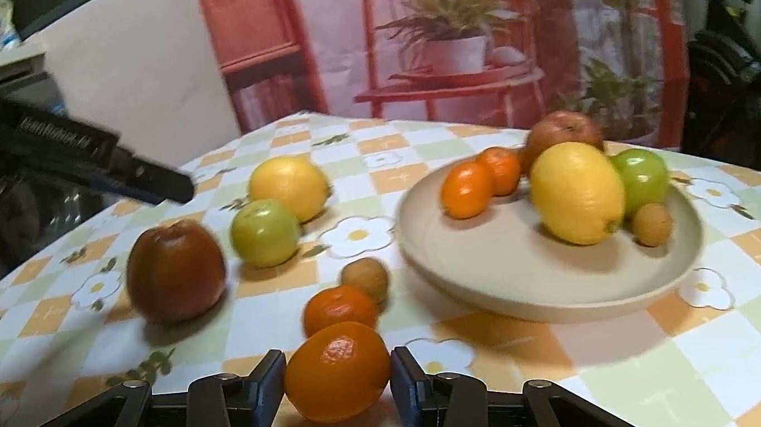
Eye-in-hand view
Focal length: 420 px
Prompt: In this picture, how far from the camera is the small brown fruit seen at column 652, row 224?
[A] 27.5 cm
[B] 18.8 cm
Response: [B]

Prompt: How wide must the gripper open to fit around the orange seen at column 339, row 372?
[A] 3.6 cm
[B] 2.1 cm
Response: [A]

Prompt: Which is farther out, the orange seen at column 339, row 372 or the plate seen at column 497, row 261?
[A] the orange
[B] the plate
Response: [B]

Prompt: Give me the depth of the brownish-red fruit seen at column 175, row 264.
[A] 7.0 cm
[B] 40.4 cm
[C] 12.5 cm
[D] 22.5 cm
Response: [D]

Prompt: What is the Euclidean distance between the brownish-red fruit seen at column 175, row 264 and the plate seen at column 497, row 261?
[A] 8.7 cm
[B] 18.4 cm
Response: [B]

